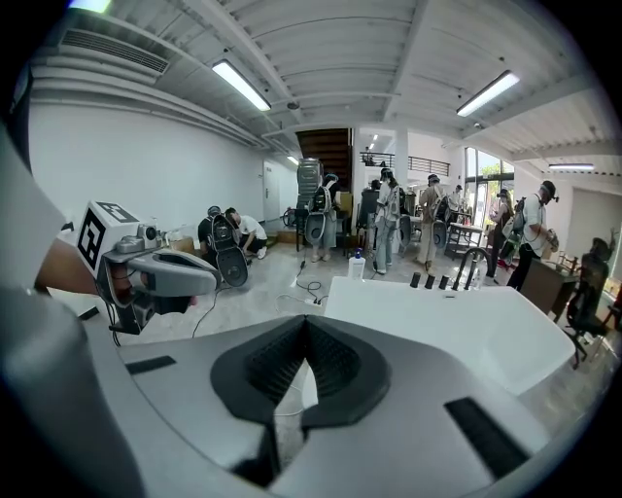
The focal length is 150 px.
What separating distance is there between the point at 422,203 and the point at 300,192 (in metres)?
2.546

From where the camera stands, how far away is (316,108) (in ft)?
7.635

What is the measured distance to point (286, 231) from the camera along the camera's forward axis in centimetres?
347.7

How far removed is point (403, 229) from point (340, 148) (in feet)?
9.159

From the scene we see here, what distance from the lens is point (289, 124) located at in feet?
9.355

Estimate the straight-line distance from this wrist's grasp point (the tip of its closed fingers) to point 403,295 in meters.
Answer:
0.838

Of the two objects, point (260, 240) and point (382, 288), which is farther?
point (260, 240)

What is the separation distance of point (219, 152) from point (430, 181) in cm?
424.2

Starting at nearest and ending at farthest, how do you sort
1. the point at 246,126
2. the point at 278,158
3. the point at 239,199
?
1. the point at 246,126
2. the point at 239,199
3. the point at 278,158

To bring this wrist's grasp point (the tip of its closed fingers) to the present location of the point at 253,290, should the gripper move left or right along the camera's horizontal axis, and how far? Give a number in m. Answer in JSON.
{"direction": "left", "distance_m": 0.653}

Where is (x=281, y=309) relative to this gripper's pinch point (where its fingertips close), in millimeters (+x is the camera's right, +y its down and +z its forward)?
(-260, 598, 1299)

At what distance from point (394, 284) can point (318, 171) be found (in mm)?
3087

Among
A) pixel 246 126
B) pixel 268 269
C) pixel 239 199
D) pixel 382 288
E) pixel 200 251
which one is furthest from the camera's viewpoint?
pixel 239 199

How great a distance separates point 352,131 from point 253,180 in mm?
2925

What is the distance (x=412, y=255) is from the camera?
2763 mm

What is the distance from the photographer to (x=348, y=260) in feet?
8.552

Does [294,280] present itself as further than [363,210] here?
No

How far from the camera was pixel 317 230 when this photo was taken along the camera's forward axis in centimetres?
232.0

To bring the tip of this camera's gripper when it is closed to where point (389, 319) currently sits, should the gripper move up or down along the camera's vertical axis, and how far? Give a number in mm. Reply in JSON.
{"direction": "down", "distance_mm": 272}

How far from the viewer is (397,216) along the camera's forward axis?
1.779 m

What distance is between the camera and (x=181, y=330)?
96.4 cm

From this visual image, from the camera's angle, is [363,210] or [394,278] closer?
[394,278]

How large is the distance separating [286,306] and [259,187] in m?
3.895

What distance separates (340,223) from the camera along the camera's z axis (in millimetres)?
3239

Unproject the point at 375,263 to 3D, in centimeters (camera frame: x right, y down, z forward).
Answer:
(106.8, 28.0, 218.9)

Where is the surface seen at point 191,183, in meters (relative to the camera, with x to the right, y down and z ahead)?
(-2.113, -1.132, 2.163)

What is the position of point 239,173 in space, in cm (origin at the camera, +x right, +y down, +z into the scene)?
(-172.9, -182.0, 332.8)
